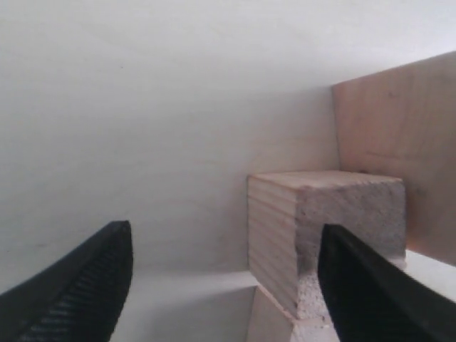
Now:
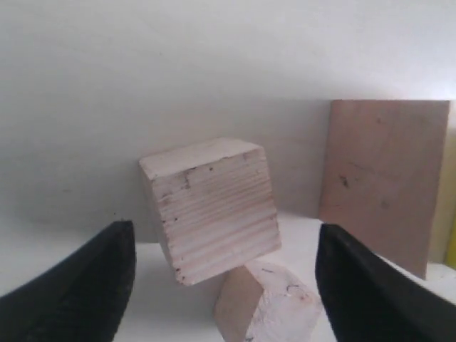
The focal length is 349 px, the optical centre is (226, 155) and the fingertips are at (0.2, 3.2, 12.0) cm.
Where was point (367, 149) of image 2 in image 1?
[384, 132]
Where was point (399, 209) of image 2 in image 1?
[440, 195]
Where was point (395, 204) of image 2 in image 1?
[433, 190]
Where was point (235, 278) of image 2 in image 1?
[260, 310]
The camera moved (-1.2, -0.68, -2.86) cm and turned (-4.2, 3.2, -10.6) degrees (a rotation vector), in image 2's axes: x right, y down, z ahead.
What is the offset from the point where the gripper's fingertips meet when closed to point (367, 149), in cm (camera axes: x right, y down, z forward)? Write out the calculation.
Match in image 1: (384, 132)
Lens distortion: small
Corrected for the turn = (384, 132) rotated by (4.2, -3.2, 10.6) degrees = (366, 134)
Disparity in y = 134 − 149 = -15 px
Pixels from centre = 134 − 155 = -21 px
Depth = (focal length × move down − pixels from centre × move ahead) ÷ disparity = (349 × (-0.68) − (-21) × (-2.86)) ÷ (-15) = (-237.32 − 60.06) ÷ (-15) = -297.38 ÷ (-15) = 19.8 cm
Right of the camera = (x − centre x) × depth ÷ focal length = (367 − 226) × 19.8 ÷ 349 = 8.0 cm
Down from the camera = (y − centre y) × depth ÷ focal length = (149 − 155) × 19.8 ÷ 349 = -0.3 cm
Offset = (right, down, depth) − fingertips = (8.0, -0.3, 19.8) − (0.2, 3.2, 12.0) = (7.8, -3.5, 7.8) cm
Between the fingers? no
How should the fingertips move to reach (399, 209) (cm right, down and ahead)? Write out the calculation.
Match in image 1: (440, 195)
Lens distortion: small
Corrected for the turn = (440, 195) rotated by (4.2, -3.2, 10.6) degrees = (404, 204)
Disparity in x = 404 − 399 = 5 px, too small to triangulate
Estimated depth ≈ 16.9 cm
Right of the camera ≈ 8.2 cm
Down from the camera ≈ 2.6 cm
Offset = (right, down, depth) − fingertips = (8.2, 2.6, 16.9) − (0.2, 3.2, 12.0) = (8.0, -0.6, 4.9) cm
Between the fingers? no
